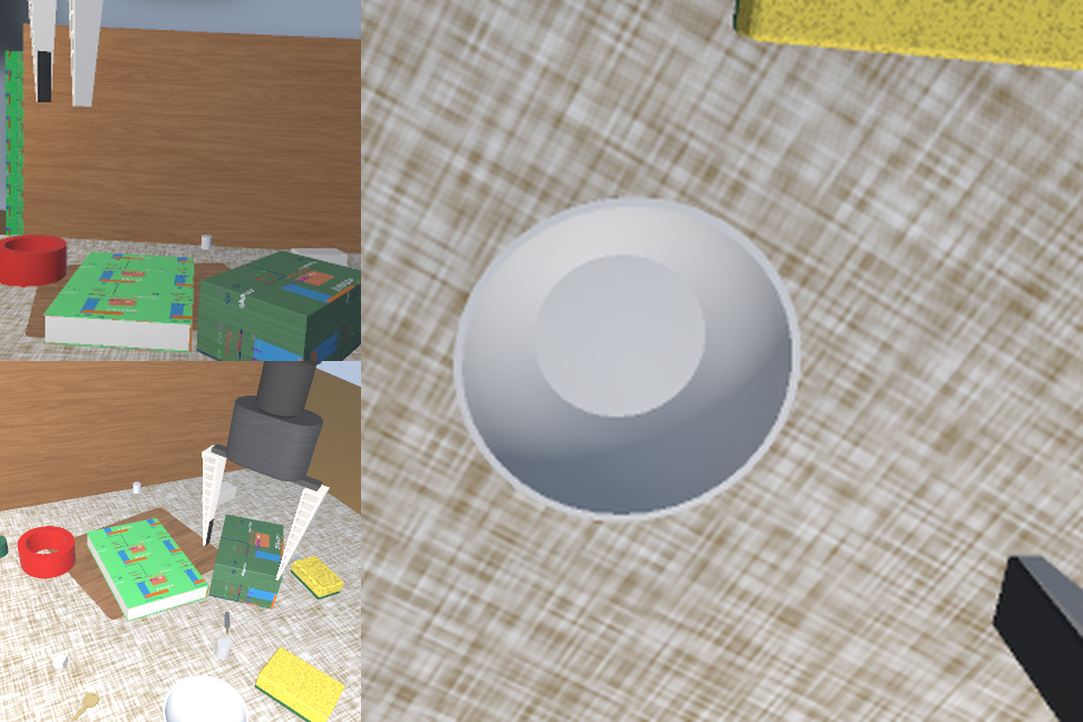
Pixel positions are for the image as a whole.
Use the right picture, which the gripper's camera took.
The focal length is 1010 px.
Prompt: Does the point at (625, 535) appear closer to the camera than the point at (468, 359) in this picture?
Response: no

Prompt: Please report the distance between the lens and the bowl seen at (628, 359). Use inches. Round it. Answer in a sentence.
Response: I'd say 15 in.

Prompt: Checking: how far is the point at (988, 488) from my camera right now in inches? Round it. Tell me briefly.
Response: Estimated at 17 in.

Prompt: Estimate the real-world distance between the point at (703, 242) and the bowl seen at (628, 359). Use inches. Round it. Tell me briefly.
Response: Around 2 in, point to point.

